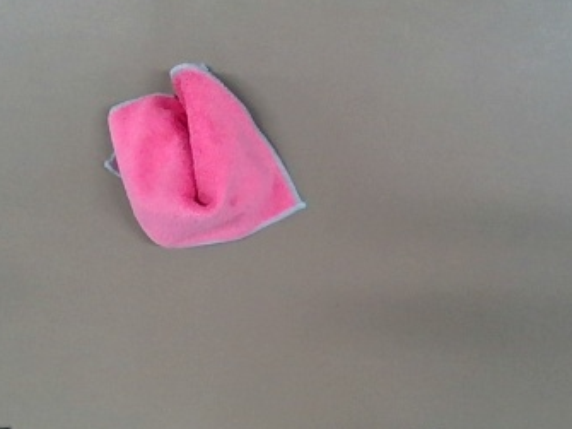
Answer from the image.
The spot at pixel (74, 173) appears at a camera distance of 56.9 cm.
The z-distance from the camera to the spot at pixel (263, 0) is 54.3 cm.
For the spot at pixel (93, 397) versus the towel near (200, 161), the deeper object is the spot at pixel (93, 397).
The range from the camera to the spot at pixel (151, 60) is 55.0 cm.
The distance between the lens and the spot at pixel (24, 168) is 56.4 cm.
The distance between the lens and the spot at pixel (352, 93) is 56.6 cm.
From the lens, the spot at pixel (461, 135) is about 57.9 cm away.
